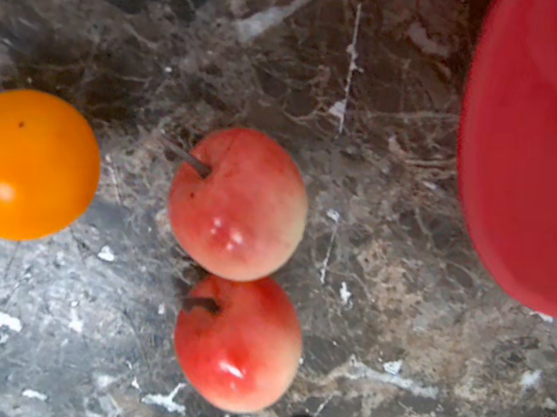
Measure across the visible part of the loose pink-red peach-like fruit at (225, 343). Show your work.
Real size ≈ 3.4 cm
Edge pixels: (174, 341), (302, 347)
Size in pixels = √((302 - 174)² + (347 - 341)²) = 128 px
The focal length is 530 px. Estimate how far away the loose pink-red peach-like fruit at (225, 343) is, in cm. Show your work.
Distance = focal length · real size / size in pixels = 530 · 3.4 / 128 = 14.1 cm
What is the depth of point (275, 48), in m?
0.147
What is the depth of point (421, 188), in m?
0.170
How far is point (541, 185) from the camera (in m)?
0.144
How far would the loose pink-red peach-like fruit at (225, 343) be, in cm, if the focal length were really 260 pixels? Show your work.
Distance = focal length · real size / size in pixels = 260 · 3.4 / 128 = 6.9 cm
